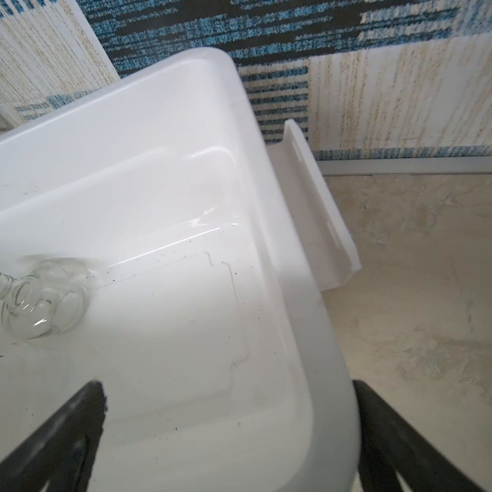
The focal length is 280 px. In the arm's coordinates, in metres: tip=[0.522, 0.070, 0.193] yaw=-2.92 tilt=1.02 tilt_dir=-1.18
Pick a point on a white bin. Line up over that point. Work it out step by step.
White bin: at (135, 183)
Spot straight below the gripper: (276, 409)
Gap right in the picture ~ -0.101 m
Gap up in the picture ~ 0.170 m
Picture right, in the arm's axes = (cos(yaw), sin(yaw)) = (cos(-2.92), sin(-2.92)) = (-0.976, -0.220)
Picture up, in the arm's axes = (-sin(yaw), cos(yaw)) = (0.220, -0.976)
Move = gap right * picture right + gap up * picture up = -0.101 * (-0.976, -0.220) + 0.170 * (0.220, -0.976) = (0.136, -0.144) m
Goal = tip + move = (0.522, 0.070) + (0.136, -0.144) = (0.658, -0.074) m
Length of the move = sqrt(0.136**2 + (-0.144)**2) = 0.198 m
Lined up before moving (within 0.02 m)? 0.198 >= 0.02, so no
